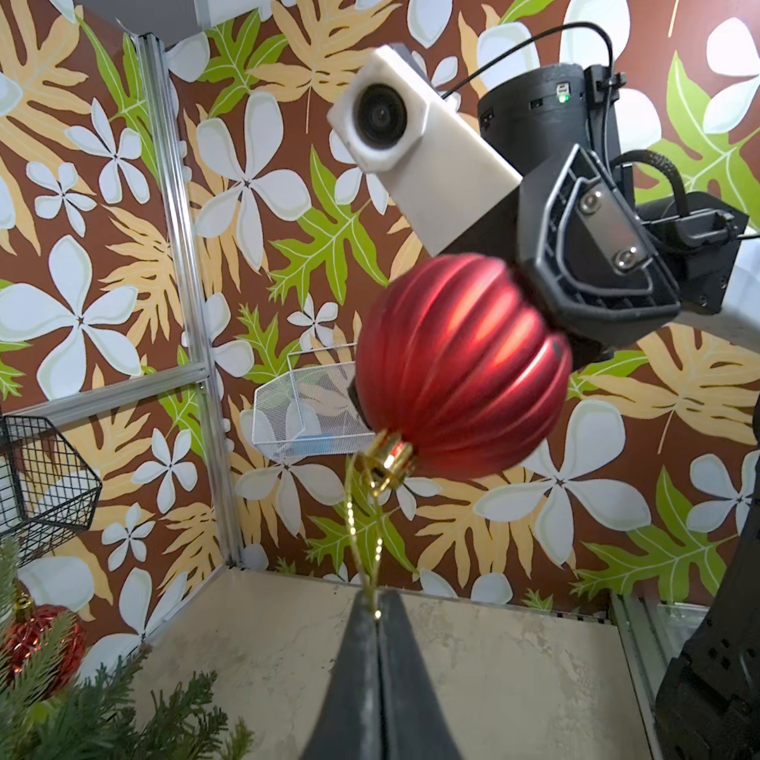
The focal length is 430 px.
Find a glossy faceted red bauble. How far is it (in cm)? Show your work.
Pixel: (465, 362)
Endpoints: (390, 285), (527, 455)
Span in the image = √((527 - 390)² + (455 - 285)²) = 218 px
True span ≈ 5.1 cm
Distance = focal length × true span / span in the image = 430 × 5.1 / 218 = 10.1 cm
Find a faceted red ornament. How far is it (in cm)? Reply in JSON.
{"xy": [26, 634], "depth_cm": 26.5}
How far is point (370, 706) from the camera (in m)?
0.065
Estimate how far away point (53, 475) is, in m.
0.583
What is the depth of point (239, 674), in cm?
61.5
